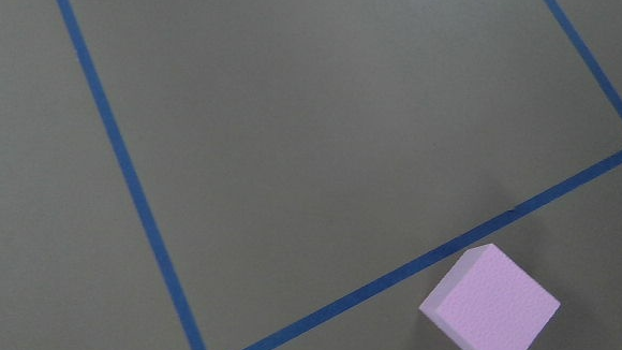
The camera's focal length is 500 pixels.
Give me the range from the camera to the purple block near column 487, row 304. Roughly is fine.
Approximately 34 cm.
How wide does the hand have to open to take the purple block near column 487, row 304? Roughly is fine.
7 cm, roughly.
